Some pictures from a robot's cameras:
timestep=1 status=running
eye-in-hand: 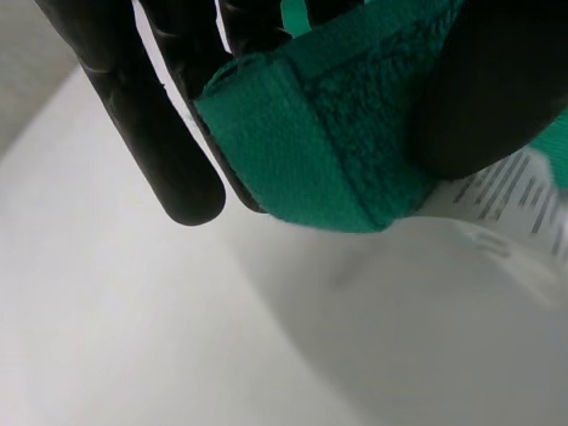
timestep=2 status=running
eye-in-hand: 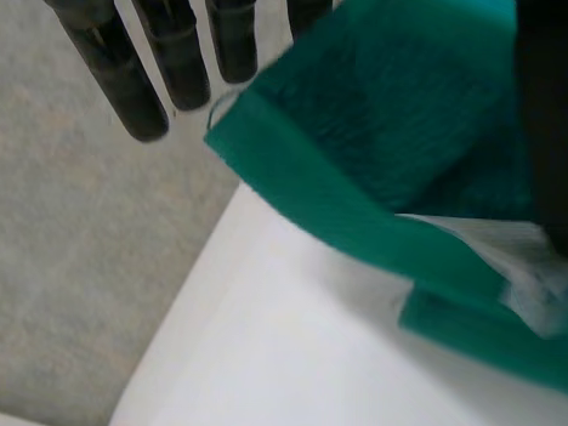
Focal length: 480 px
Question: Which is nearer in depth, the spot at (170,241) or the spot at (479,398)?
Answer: the spot at (479,398)

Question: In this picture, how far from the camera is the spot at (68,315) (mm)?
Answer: 522 mm

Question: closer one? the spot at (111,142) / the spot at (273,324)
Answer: the spot at (273,324)

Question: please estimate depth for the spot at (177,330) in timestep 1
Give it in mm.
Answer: 237 mm

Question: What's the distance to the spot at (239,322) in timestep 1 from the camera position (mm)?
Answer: 212 mm

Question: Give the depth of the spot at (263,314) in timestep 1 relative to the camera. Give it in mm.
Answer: 205 mm

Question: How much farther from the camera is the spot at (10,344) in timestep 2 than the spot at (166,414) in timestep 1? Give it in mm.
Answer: 296 mm

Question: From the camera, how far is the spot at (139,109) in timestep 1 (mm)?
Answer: 118 mm

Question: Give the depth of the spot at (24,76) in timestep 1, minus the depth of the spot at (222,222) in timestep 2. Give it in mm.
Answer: 89 mm

